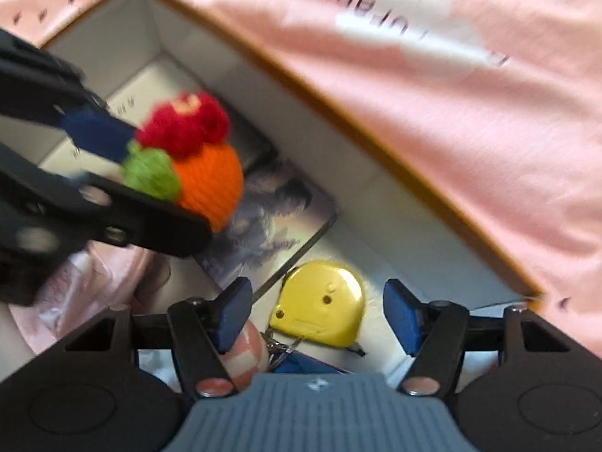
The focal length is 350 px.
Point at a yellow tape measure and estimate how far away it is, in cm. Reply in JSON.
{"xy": [320, 302], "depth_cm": 20.4}
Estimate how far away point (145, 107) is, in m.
0.236
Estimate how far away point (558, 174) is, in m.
0.206
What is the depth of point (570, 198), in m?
0.202
